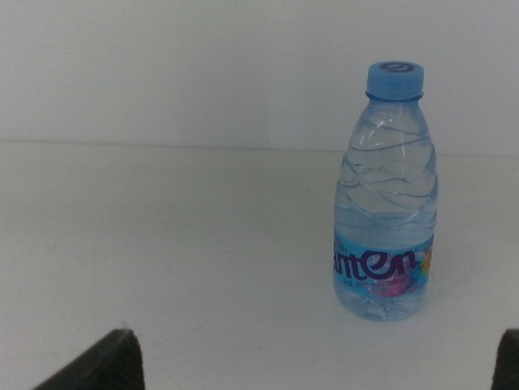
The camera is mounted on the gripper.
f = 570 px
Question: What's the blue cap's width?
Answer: roughly 1.2 inches

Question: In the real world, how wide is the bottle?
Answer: roughly 2.4 inches

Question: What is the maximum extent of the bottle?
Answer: roughly 6.5 inches

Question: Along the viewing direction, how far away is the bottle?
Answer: roughly 13.6 inches

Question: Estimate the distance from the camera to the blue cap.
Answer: roughly 12.3 inches

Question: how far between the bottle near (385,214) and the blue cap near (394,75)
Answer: roughly 3.2 inches

